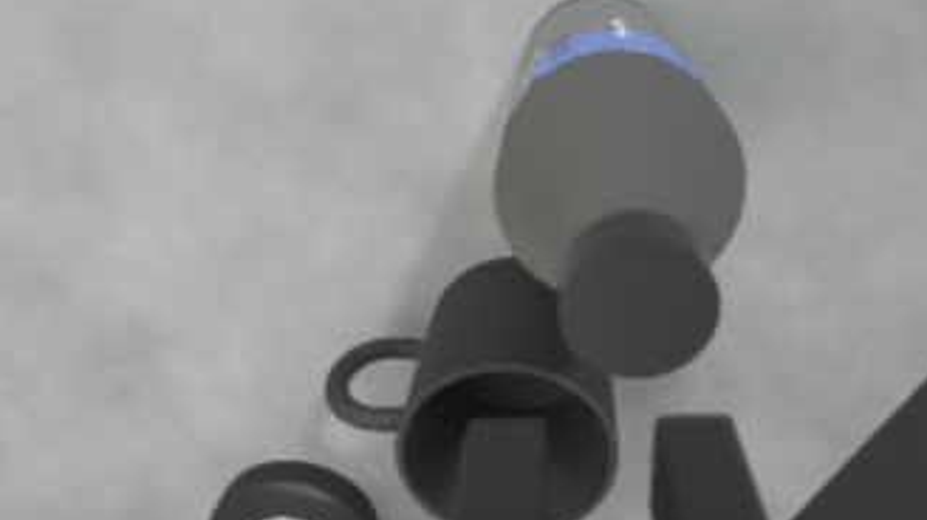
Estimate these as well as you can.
Image-frame vertical shift to point the fingers at the bottle - up
the mug horizontal side vs hand - left
TCP to the bottle along tool axis - 3.1 in
lateral move to align with the bottle - right by 0.3 in
